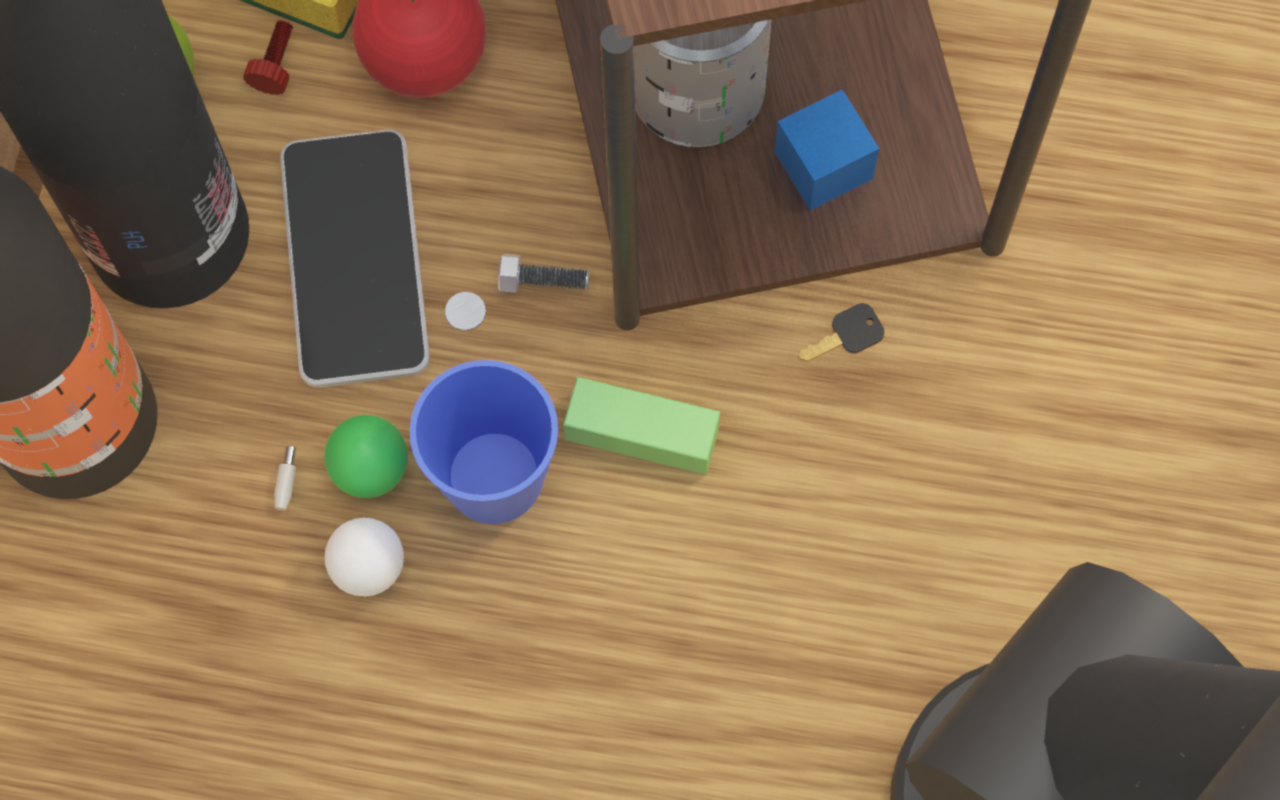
Estimate the camera's range to the ball at 364,557. approx. 1.20 meters
How far away does the bolt at 537,275 sit from the point where this was shot? approx. 1.28 meters
Tell me how far into the scene the can at 702,84 sits, measured from the camera. approx. 1.23 meters
What's the straight distance from the bolt at 537,275 over to the cup at 485,438? approx. 0.09 meters
What's the depth to the cup at 485,438? approx. 1.26 meters
Along the viewing direction, how far away is the spot at pixel 1011,520? approx. 1.25 meters
Judging from the image, how far is the can at 702,84 from the ball at 364,557? approx. 0.29 meters
Tell me how far into the scene the spot at pixel 668,56 sits, measured from the camera. approx. 1.21 meters
